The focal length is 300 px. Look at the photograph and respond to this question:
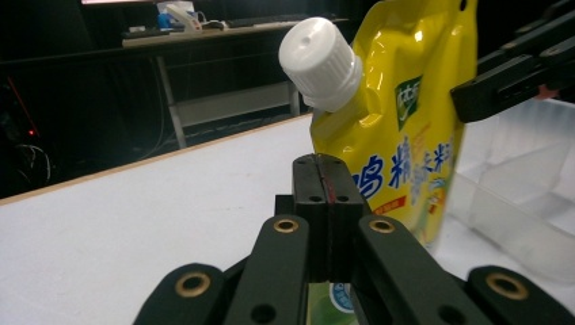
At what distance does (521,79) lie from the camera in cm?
16.1

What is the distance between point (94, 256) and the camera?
0.941 feet

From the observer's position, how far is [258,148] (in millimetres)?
465

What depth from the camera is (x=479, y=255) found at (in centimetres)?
25.6

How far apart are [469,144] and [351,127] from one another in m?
0.296

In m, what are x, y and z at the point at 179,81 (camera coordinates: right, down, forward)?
(-0.584, -0.438, 1.588)

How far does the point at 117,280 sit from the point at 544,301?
297 millimetres

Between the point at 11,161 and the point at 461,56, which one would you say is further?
the point at 11,161

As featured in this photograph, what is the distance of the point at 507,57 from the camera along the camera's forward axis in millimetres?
184

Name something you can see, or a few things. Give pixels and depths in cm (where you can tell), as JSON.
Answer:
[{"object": "clear tray", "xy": [522, 197]}, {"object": "ribbed white cap", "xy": [322, 64], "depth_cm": 10.3}]

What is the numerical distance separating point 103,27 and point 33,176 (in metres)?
0.796

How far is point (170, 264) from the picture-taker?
27.1 cm

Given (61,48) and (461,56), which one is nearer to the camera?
(461,56)

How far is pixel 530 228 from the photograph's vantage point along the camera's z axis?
0.738 feet

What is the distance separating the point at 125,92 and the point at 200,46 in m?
0.752

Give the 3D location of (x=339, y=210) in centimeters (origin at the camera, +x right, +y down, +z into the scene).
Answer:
(1.4, 1.3, 7.9)

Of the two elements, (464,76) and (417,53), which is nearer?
(417,53)

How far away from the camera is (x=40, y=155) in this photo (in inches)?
58.04
